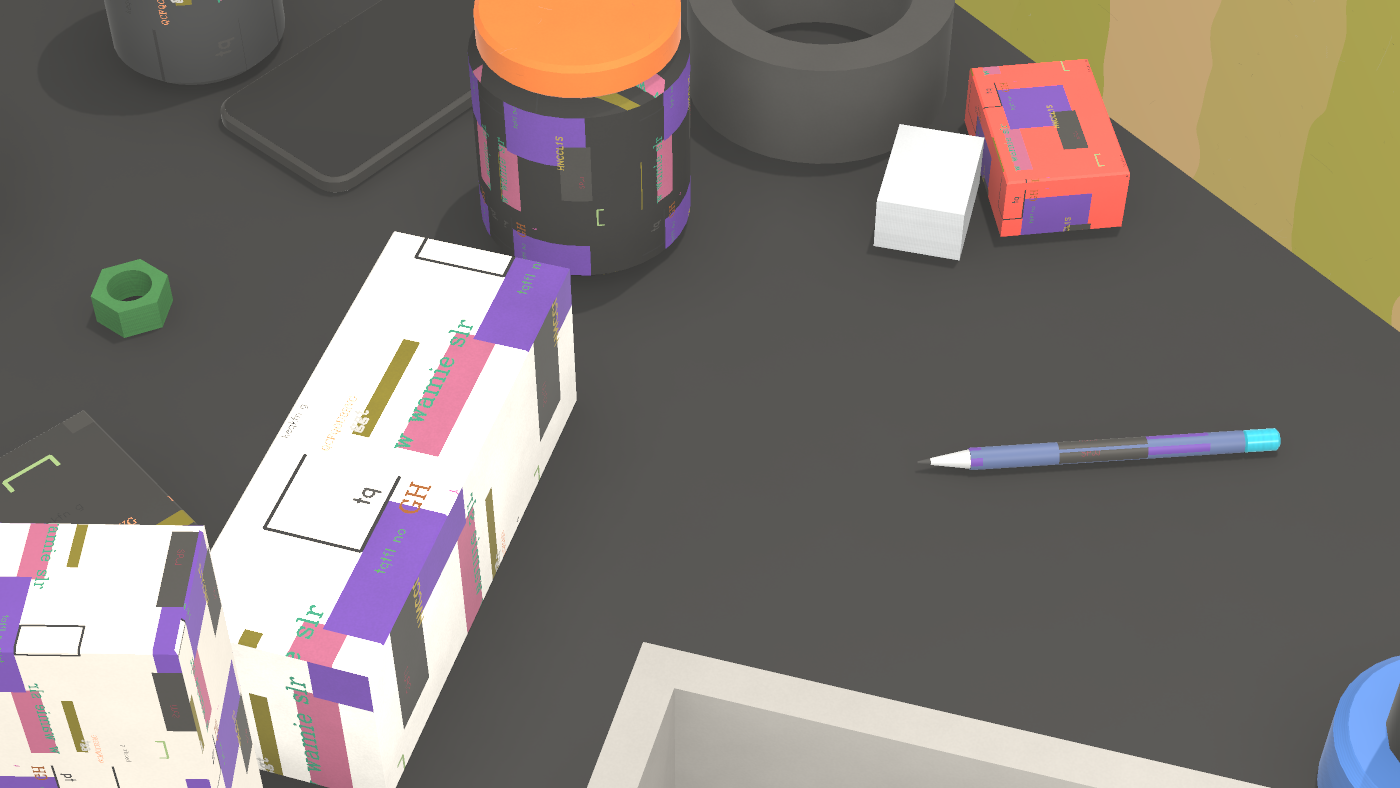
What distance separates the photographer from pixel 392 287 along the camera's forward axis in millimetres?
849

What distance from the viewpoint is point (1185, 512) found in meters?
0.869

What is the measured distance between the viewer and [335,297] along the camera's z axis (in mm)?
943

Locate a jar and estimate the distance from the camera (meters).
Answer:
(582, 129), 0.890 meters

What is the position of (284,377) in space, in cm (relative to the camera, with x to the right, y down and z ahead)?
(-15.5, -0.6, 91.4)

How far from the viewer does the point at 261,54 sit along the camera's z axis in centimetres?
103.1

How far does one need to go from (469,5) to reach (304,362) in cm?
21.2

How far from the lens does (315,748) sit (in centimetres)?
77.2

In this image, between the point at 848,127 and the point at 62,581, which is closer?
the point at 62,581

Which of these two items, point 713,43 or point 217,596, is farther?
point 713,43

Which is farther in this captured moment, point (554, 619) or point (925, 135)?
point (925, 135)

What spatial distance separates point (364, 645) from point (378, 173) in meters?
0.302

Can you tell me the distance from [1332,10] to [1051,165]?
0.291 metres

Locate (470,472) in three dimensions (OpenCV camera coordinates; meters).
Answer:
(-0.074, 0.025, 0.792)

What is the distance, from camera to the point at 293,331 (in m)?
0.930

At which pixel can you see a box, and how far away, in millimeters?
[392, 505], 780 millimeters

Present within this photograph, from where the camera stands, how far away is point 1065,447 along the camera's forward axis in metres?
0.879

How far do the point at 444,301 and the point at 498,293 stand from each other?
0.74 inches

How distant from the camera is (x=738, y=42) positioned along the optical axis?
0.974m
